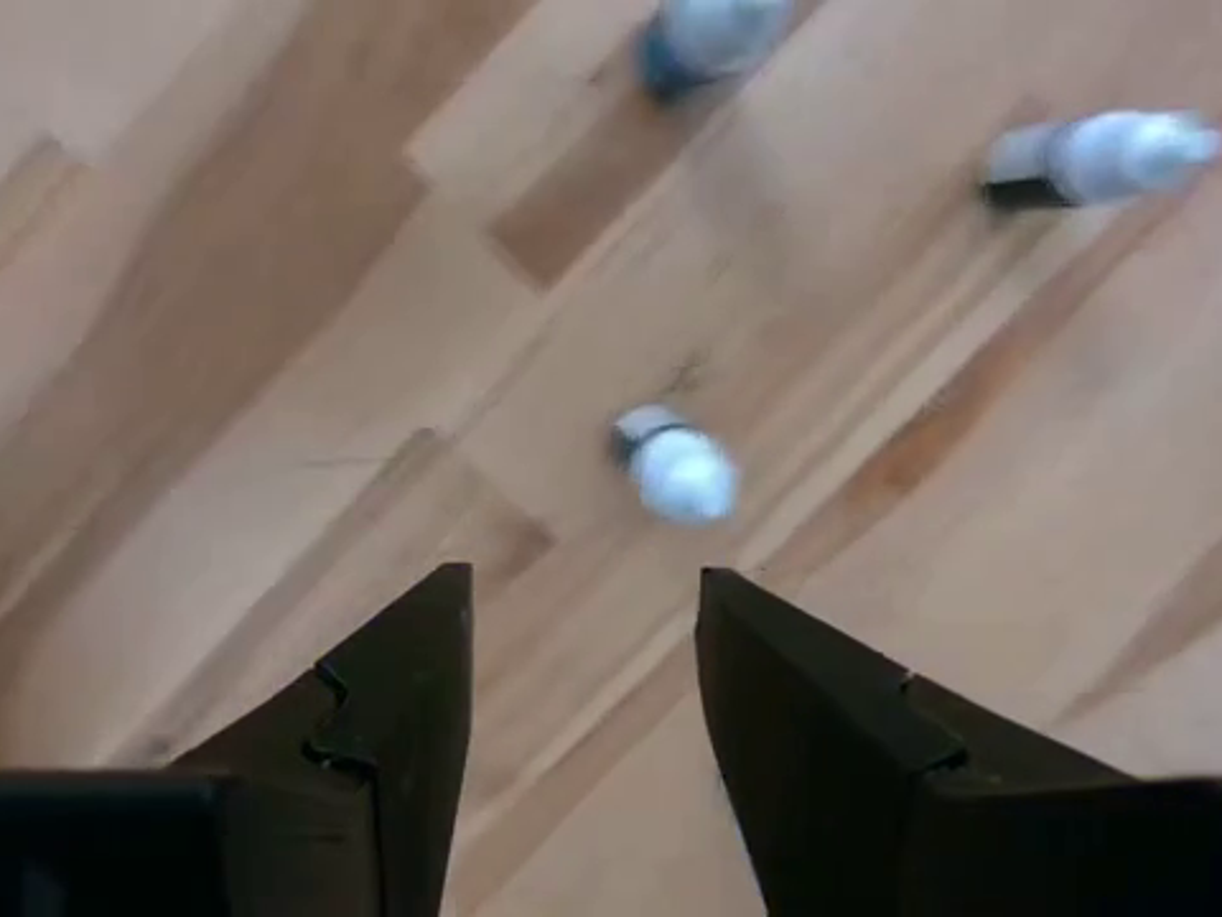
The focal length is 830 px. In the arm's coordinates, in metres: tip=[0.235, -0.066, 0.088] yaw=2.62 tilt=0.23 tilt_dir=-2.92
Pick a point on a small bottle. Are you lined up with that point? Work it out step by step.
Small bottle: at (1108, 156)
Where the gripper would land: (505, 478)
Error right in the picture ≈ 0.111 m
Error up in the picture ≈ 0.068 m
Picture right, in the arm's axes = (cos(yaw), sin(yaw)) = (cos(2.62), sin(2.62)) = (-0.867, 0.498)
Picture up, in the arm's axes = (-sin(yaw), cos(yaw)) = (-0.498, -0.867)
Move = error right * picture right + error up * picture up = 0.111 * (-0.867, 0.498) + 0.068 * (-0.498, -0.867) = (-0.130, -0.004) m
Goal = tip + move = (0.235, -0.066) + (-0.130, -0.004) = (0.105, -0.070) m
Length of the move = sqrt((-0.130)^2 + (-0.004)^2) = 0.130 m
Lined up (within 0.02 m)? 0.130 >= 0.02, so no
